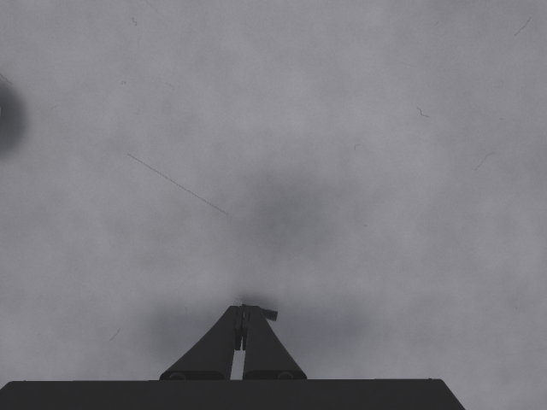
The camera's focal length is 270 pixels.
- Range to the bolt at (267, 313) in inches? Round it.
- about 6 inches
- how far away is point (103, 73) from the bolt at (267, 313)
Use inches. Round it.
- about 6 inches
- Measure point (76, 14) to point (487, 116), straight line. Use inches. Round it.
- about 8 inches
- please estimate depth for point (326, 218)
Use inches. Round it.
- about 6 inches
